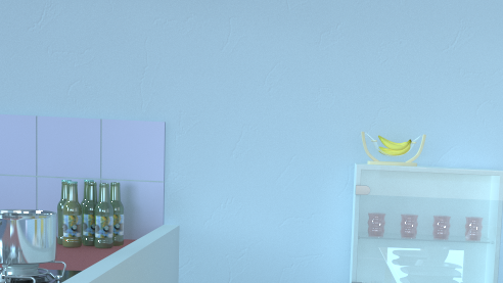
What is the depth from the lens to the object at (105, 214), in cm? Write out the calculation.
Edges: (104, 182), (104, 248)
Real span across the line of sight ≈ 19.1 cm
Apparent span = 248 - 182 = 66 px
Focal length ≈ 910 px
Depth = focal length * real span / apparent span = 910 * 19.1 / 66 = 263.3 cm
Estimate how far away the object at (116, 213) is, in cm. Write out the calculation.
Edges: (115, 182), (120, 245)
Real span across the line of sight ≈ 18.9 cm
Apparent span = sqrt((120 - 115)^2 + (245 - 182)^2) = 63 px
Depth = focal length * real span / apparent span = 910 * 18.9 / 63 = 273.0 cm
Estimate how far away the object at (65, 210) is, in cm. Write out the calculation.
Edges: (68, 179), (67, 247)
Real span across the line of sight ≈ 19.9 cm
Apparent span = sqrt((68 - 67)^2 + (247 - 179)^2) = 68 px
Depth = focal length * real span / apparent span = 910 * 19.9 / 68 = 266.3 cm
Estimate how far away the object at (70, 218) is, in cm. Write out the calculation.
Edges: (68, 179), (70, 247)
Real span across the line of sight ≈ 19.5 cm
Apparent span = sqrt((70 - 68)^2 + (247 - 179)^2) = 68 px
Depth = focal length * real span / apparent span = 910 * 19.5 / 68 = 261.0 cm
